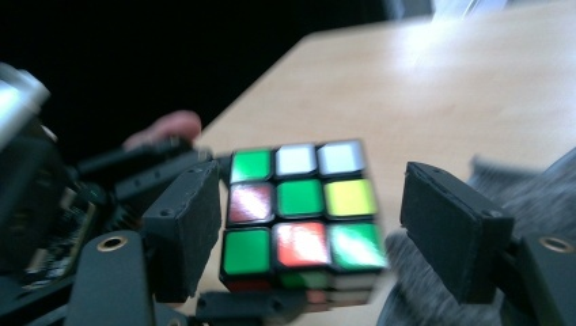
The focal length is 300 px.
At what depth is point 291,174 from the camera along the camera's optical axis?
0.453 ft

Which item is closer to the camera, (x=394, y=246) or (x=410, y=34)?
(x=394, y=246)

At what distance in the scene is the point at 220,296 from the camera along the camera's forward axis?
0.11m

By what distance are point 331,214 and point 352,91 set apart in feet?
1.17

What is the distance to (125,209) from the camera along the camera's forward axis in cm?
14.2

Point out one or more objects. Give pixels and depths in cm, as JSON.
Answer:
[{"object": "cube", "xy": [299, 203], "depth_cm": 12.7}]

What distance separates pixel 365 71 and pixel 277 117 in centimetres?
16.2

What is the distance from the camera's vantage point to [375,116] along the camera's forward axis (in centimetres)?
37.8

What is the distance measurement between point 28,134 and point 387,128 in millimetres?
323

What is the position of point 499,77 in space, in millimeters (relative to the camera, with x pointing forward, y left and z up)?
(336, -243, 97)

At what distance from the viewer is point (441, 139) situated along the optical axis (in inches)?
11.85

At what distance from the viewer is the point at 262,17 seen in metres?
1.35

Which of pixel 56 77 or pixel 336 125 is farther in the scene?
pixel 56 77

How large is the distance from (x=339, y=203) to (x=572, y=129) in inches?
10.10

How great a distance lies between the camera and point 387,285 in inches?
8.46

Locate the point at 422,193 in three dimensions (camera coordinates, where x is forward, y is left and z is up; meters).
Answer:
(0.087, -0.040, -0.009)

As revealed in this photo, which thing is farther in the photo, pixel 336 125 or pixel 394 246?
pixel 336 125

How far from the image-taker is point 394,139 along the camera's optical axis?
32.9 cm
